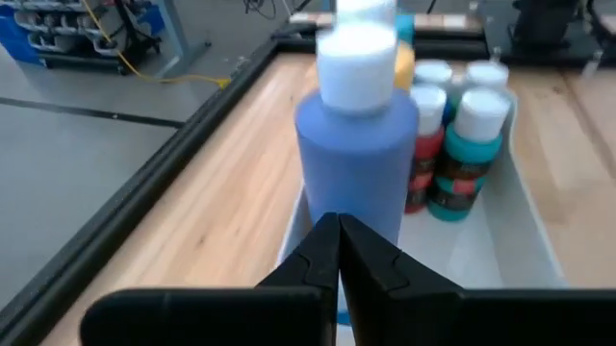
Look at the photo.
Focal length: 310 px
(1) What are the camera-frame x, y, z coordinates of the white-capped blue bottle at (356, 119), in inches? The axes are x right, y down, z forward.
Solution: (0.7, -0.8, 4.4)
